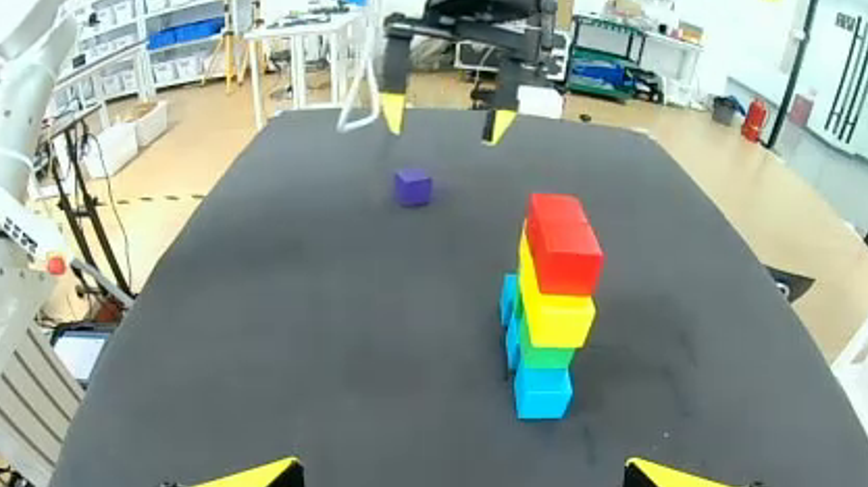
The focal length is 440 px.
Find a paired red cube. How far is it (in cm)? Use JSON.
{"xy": [560, 238], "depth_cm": 23.3}
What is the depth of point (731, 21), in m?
3.403
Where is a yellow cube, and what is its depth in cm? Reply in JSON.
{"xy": [560, 321], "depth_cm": 24.0}
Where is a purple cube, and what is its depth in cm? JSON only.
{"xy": [413, 182], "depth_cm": 44.2}
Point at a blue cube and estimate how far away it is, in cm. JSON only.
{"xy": [542, 390], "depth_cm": 26.9}
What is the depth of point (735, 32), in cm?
347.9
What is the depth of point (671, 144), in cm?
299.3
